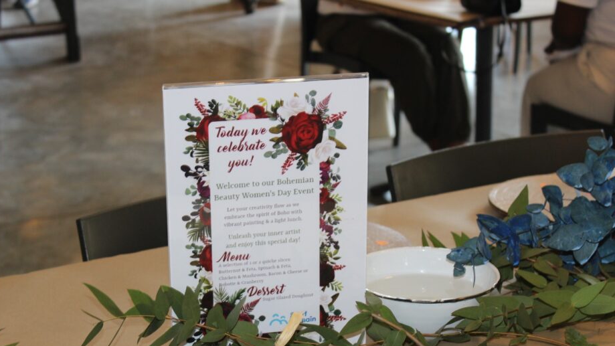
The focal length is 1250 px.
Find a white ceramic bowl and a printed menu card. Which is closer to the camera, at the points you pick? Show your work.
White ceramic bowl: pixel (425, 285), depth ≈ 145.6 cm
Printed menu card: pixel (268, 195), depth ≈ 131.0 cm
Compare the depths: 131.0 < 145.6
Closer to the camera: printed menu card
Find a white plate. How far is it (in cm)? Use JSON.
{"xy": [533, 189], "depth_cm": 182.8}
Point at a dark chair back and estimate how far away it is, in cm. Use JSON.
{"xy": [485, 163], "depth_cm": 206.0}
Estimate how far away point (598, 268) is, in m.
1.425
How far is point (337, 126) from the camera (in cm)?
131.2
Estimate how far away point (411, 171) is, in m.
1.989
